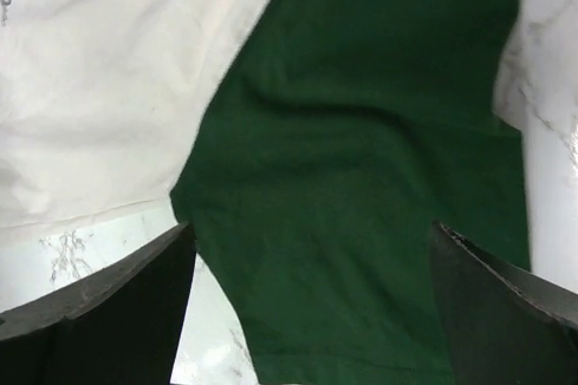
Prompt: Looking at the image, does the green cloth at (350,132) sit to the right of the end effector? Yes or no?
Response: Yes

Prompt: Teleop check — nudging the hand 200 mm forward, would it still be short of the green cloth? Yes or no?
Response: No

